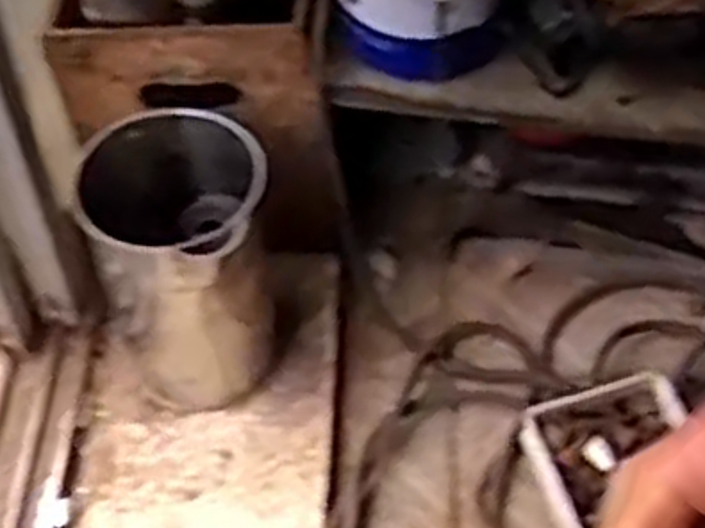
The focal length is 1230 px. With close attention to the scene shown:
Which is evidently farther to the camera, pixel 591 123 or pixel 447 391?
pixel 447 391

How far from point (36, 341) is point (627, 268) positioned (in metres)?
0.493

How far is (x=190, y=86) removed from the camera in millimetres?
927

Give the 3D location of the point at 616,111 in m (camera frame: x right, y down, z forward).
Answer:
(0.190, -0.110, 0.878)

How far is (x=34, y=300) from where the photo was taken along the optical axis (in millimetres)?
981

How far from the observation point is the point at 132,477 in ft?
3.054

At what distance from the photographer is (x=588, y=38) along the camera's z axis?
33.49 inches

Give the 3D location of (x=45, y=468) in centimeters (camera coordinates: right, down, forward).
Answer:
(-22.8, 15.2, 92.2)

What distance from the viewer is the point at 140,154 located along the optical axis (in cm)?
91.4

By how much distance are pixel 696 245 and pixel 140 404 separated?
487mm

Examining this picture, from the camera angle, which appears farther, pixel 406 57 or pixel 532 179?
pixel 532 179

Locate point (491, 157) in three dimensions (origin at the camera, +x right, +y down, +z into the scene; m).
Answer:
(0.111, -0.085, 0.978)

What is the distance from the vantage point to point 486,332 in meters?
1.017

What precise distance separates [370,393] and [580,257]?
22.4cm

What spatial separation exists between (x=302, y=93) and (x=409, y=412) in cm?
25.6

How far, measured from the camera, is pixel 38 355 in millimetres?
989

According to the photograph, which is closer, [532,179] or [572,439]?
[572,439]

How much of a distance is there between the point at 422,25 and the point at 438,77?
0.050 metres

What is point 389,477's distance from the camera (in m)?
0.942

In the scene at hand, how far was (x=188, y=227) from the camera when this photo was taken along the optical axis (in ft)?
3.075

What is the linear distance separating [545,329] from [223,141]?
1.049ft
